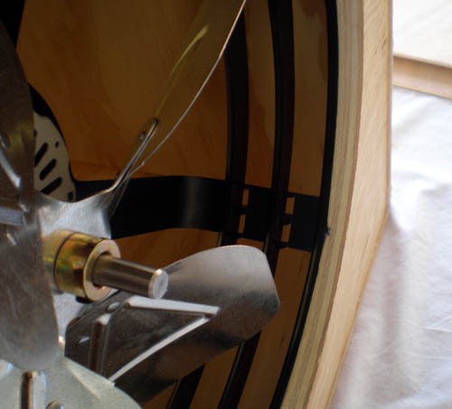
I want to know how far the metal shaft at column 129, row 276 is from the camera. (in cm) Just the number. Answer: 44.8
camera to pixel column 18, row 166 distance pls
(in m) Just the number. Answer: 0.438
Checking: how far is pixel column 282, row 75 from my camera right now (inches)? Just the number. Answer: 26.3
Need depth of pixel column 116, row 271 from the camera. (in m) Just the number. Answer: 0.458
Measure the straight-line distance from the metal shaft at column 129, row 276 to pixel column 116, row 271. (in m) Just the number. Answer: 0.012
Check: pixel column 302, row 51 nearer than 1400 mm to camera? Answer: Yes.
